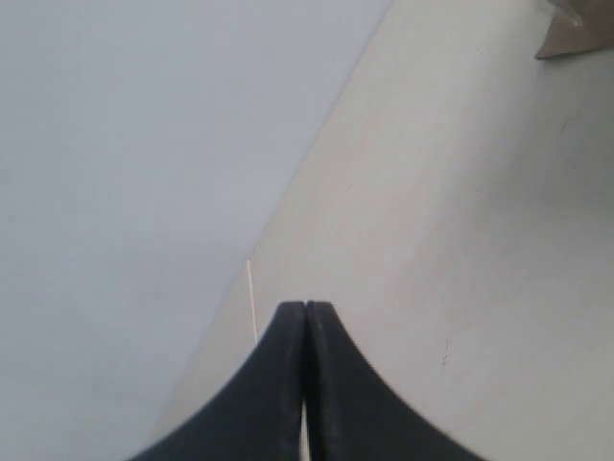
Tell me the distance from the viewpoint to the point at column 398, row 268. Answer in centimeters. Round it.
Approximately 41 centimeters.

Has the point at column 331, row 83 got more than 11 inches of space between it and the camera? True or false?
true

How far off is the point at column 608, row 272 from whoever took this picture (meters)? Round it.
0.24 meters.

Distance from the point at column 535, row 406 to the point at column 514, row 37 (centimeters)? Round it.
About 27 centimeters.

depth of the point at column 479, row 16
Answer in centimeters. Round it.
Roughly 43 centimeters from the viewpoint.

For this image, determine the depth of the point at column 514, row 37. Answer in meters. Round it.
0.37 meters.

